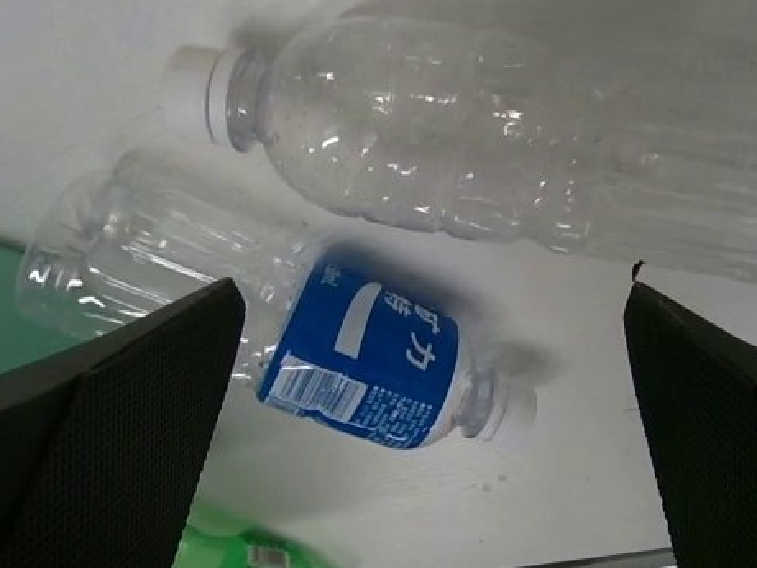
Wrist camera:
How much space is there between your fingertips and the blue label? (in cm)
I estimate 10.8 centimeters.

